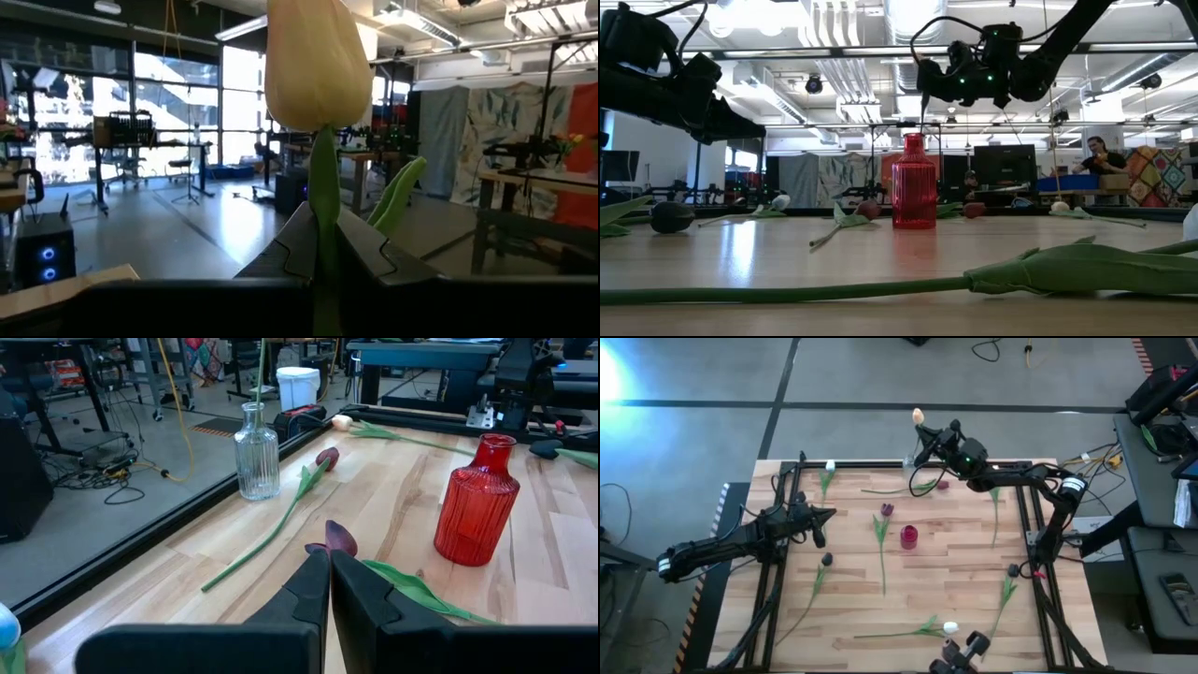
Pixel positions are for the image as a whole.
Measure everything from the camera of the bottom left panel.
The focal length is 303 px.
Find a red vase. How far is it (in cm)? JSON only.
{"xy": [476, 501], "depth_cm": 28.1}
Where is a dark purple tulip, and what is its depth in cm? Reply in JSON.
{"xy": [341, 536], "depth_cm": 30.3}
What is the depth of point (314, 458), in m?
0.561
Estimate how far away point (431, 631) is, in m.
0.039
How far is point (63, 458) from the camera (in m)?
2.868
